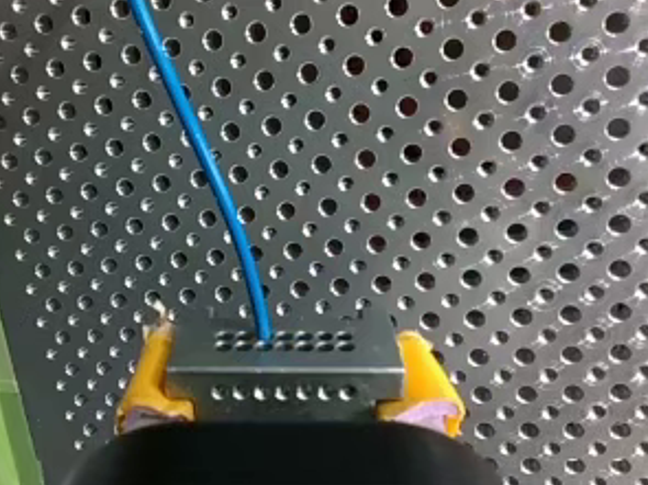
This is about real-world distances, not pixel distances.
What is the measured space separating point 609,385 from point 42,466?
323 mm

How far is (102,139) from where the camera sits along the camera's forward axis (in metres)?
0.316

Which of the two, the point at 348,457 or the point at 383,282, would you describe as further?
the point at 383,282

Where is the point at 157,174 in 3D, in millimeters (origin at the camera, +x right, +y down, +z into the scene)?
(-81, -33, 317)

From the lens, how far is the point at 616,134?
0.910 feet

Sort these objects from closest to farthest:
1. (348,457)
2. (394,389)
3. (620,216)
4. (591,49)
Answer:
(348,457) → (394,389) → (591,49) → (620,216)

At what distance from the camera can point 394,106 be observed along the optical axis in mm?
288

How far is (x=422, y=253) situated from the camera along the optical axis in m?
0.307

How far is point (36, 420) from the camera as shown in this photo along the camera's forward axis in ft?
1.261

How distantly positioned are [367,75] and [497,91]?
53 mm

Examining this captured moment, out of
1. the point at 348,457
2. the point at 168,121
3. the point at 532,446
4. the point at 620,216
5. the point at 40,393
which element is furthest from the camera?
the point at 40,393

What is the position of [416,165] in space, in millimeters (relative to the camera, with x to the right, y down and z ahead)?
(40, -34, 294)

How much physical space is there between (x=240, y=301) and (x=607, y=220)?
6.74 inches

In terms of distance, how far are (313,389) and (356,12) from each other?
0.682ft

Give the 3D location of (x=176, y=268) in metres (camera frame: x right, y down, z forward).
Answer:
(-0.075, 0.013, 0.333)

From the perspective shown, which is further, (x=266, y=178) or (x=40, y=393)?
(x=40, y=393)

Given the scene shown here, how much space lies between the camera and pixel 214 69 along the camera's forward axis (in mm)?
295

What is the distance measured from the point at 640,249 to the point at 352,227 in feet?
0.400

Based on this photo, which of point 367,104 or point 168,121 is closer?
point 367,104

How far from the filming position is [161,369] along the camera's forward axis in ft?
0.375

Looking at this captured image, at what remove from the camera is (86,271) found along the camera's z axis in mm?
343

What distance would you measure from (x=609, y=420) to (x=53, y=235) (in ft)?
0.946

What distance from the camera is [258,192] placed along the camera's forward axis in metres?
0.313
